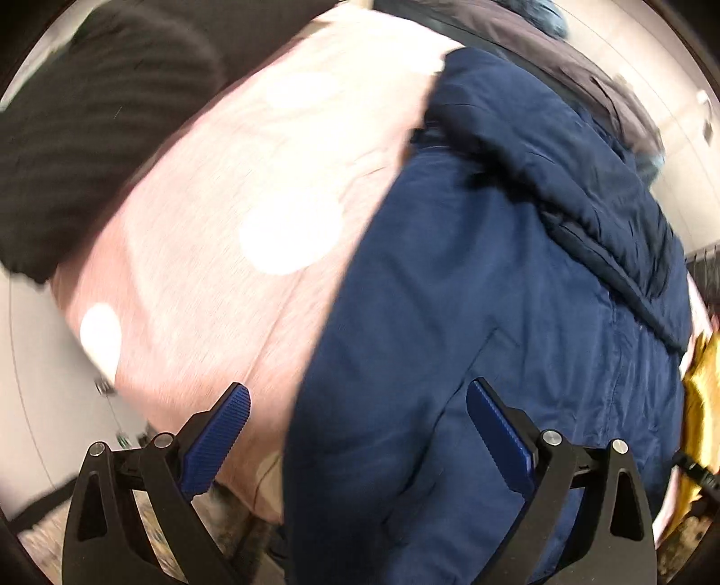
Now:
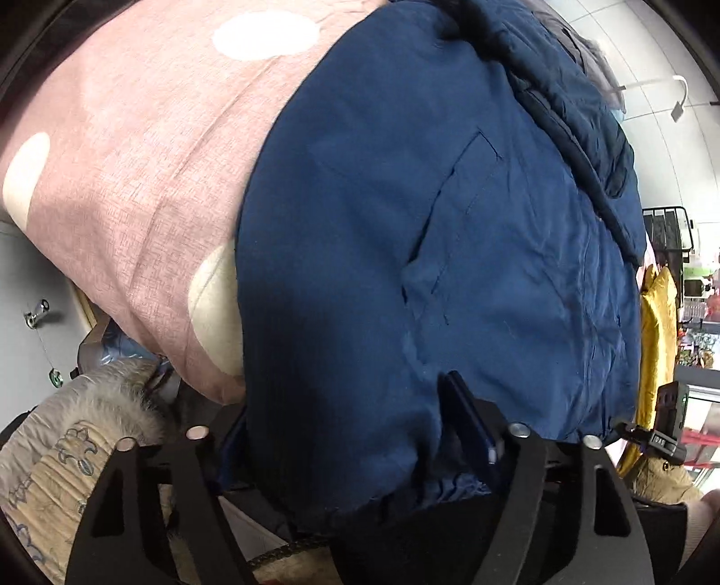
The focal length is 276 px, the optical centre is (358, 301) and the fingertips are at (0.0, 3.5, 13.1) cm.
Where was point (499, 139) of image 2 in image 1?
[517, 322]
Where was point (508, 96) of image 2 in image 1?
[536, 249]
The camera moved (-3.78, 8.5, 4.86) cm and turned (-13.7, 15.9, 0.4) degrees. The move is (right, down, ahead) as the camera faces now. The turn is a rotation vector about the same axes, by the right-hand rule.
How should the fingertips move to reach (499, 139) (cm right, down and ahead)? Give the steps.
Match in image 1: (517, 322)
Lens distortion: too large to triangulate
Depth by eye ≈ 15.9 cm
Right of the camera ≈ 10.5 cm
Down from the camera ≈ -12.0 cm
From the fingertips = (right, down, depth) − fingertips = (10.5, -12.0, 15.9) − (0.0, 3.5, 13.1) = (10.5, -15.5, 2.8) cm
Between the fingers? no
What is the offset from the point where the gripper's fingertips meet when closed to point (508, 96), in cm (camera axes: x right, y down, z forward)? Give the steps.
Match in image 1: (536, 249)
Lens distortion: too large to triangulate
Depth by eye ≈ 17.0 cm
Right of the camera ≈ 13.6 cm
Down from the camera ≈ -18.6 cm
From the fingertips = (right, down, depth) − fingertips = (13.6, -18.6, 17.0) − (0.0, 3.5, 13.1) = (13.6, -22.1, 3.9) cm
Between the fingers? no
